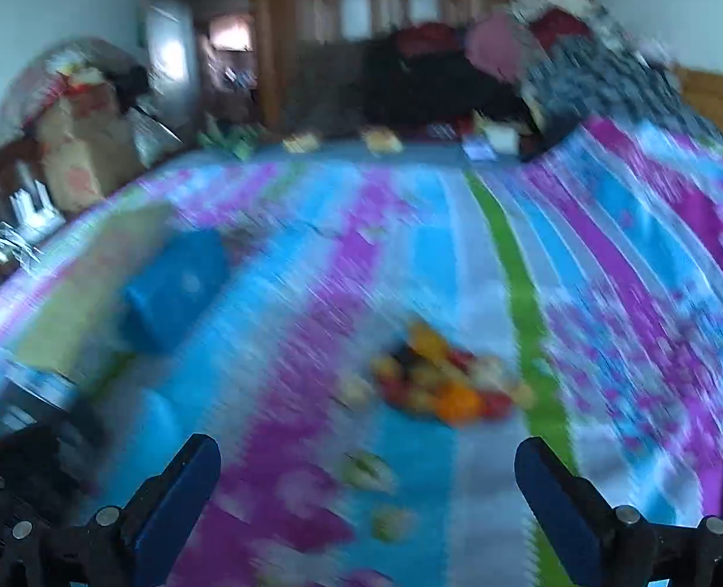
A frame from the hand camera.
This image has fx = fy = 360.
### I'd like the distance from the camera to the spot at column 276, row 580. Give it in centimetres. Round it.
17 cm.

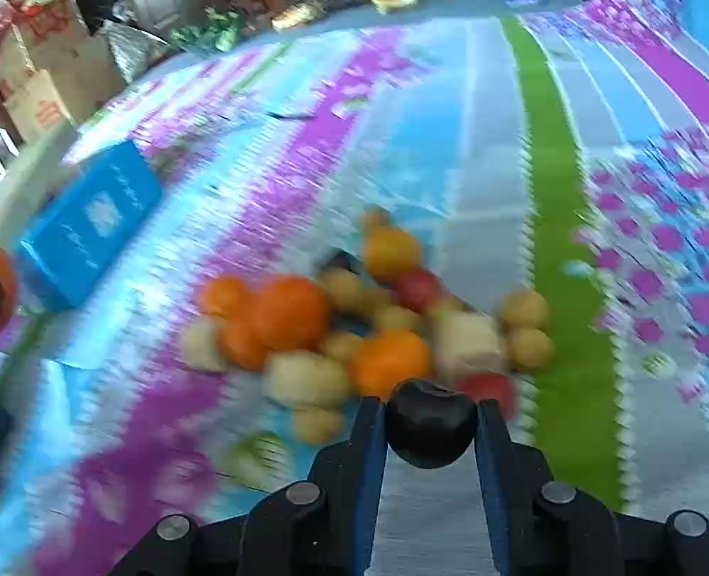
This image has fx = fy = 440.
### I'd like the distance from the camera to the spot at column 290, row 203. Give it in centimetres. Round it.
36 cm.

